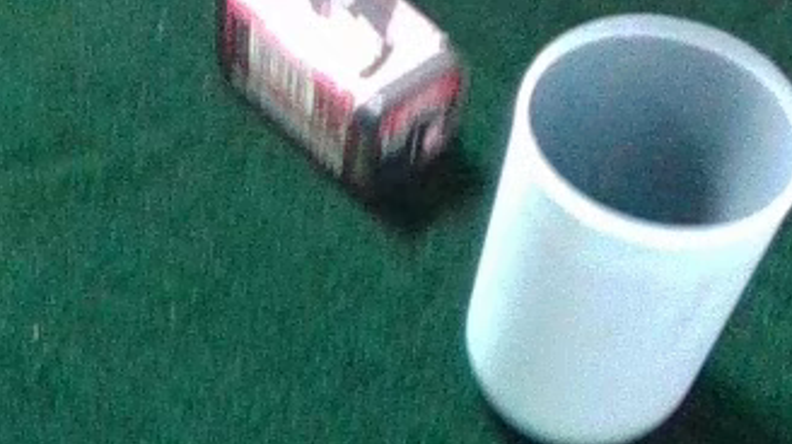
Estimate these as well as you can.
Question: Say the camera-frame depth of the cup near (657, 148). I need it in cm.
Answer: 40.3 cm from the camera.

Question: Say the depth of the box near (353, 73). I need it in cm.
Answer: 45.5 cm from the camera.

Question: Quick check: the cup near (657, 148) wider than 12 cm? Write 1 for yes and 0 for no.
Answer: 0

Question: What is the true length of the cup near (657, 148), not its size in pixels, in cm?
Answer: Roughly 12.1 cm.

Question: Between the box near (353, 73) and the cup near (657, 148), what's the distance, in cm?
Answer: About 10.0 cm.

